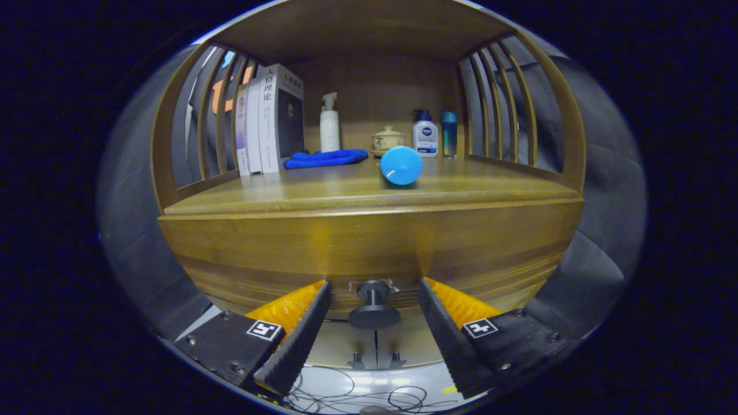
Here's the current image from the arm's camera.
> Camera-to-point column 300, row 282 range? Reply in plain English.
Its depth is about 5.4 inches.
> How far does the camera sit from the blue bottle at column 449, row 134? Reply in plain English.
It's about 19.2 inches away.
> Of the white pump bottle at column 330, row 124 and the blue cloth at column 326, row 158, which has the smaller depth? Reply in plain English.
The nearer one is the blue cloth.
> How far off is the blue cloth at column 326, row 158 from the small lidded pot at column 387, row 140? Reply in plain English.
Straight line: 6.9 inches.
